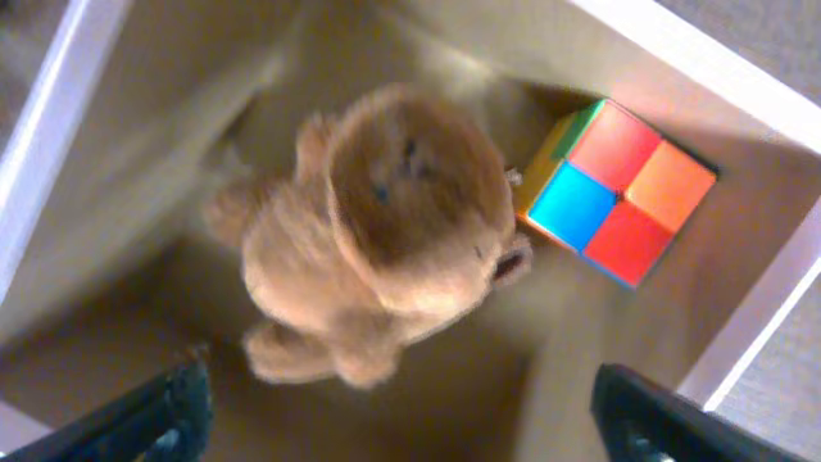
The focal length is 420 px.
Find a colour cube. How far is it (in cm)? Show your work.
Pixel: (613, 188)
Edges: (568, 248), (652, 130)
Size in the image = sqrt((652 - 568)^2 + (248 - 130)^2) = 145 px
Real size: about 5.1 cm
Depth = focal length * real size / size in the image = 420 * 5.1 / 145 = 14.8 cm
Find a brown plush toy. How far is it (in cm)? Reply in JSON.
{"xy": [377, 239], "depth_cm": 12.7}
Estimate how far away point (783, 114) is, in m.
0.10
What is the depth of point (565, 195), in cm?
15.0
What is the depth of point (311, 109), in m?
0.20
